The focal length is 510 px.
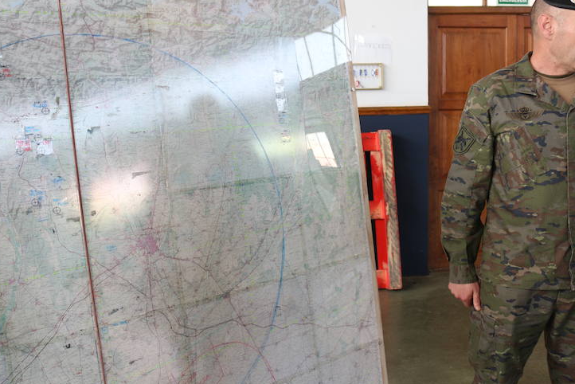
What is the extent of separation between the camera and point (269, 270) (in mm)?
1257

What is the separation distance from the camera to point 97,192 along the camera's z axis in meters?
1.03

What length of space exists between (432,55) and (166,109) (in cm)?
294

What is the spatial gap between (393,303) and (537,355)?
0.93 m

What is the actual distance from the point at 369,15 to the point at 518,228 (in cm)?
233

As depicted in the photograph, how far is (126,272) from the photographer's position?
107cm

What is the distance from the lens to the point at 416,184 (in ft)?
11.9

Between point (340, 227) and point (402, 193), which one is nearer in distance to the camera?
point (340, 227)

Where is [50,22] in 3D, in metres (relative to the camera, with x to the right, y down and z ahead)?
(-0.46, -0.33, 0.97)

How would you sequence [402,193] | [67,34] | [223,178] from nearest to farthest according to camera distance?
[67,34] → [223,178] → [402,193]

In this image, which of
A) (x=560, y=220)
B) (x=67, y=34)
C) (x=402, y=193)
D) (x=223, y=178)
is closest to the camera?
(x=67, y=34)

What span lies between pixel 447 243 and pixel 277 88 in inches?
27.7

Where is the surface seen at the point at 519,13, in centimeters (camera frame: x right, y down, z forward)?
(170, -130, 367)

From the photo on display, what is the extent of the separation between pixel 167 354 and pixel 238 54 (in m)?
0.71

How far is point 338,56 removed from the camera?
4.53 ft

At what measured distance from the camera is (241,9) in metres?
1.21

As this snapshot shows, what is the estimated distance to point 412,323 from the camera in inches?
115

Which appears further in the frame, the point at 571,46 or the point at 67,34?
the point at 571,46

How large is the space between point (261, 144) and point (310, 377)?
61 centimetres

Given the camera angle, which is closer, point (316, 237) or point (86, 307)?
point (86, 307)

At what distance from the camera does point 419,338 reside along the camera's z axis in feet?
8.94

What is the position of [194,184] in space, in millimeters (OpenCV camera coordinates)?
(-210, -17, 1143)

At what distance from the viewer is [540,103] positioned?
4.66 ft
